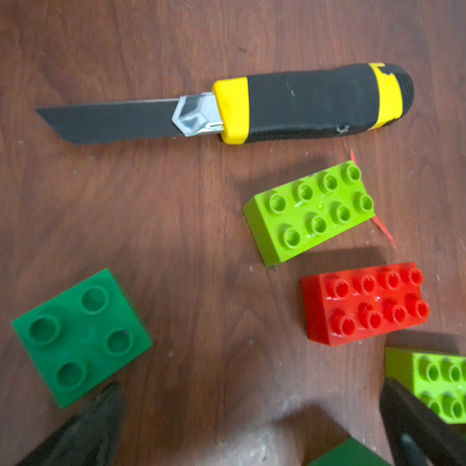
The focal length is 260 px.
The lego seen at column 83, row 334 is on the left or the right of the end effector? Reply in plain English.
With the gripper as reference, the lego seen at column 83, row 334 sits to the left.
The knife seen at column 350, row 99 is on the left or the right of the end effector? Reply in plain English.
With the gripper as reference, the knife sits to the right.
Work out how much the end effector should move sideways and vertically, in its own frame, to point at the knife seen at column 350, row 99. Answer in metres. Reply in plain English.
The in-plane displacement from the gripper axis to the knife seen at column 350, row 99 amounts to 0.055 metres right and 0.088 metres up.
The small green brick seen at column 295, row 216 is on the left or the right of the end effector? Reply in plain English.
With the gripper as reference, the small green brick seen at column 295, row 216 sits to the right.
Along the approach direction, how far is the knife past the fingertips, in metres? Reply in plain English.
Moving straight along its axis, the tool tip reaches the level of the knife after 0.108 metres.
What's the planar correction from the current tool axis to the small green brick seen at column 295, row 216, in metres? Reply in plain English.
The in-plane displacement from the gripper axis to the small green brick seen at column 295, row 216 amounts to 0.019 metres right and 0.041 metres up.
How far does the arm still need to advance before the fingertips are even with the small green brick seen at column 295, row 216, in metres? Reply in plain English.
Projected onto the approach axis, the distance from the fingertips to the small green brick seen at column 295, row 216 comes to 0.054 metres.
